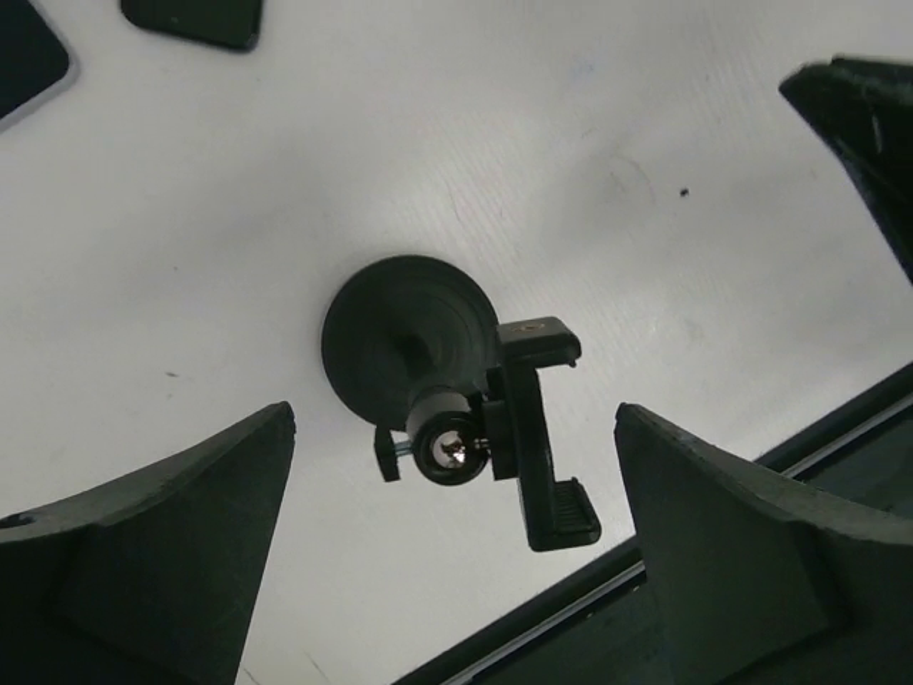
claw tip to the phone seen at (217,22) distance = 278 millimetres
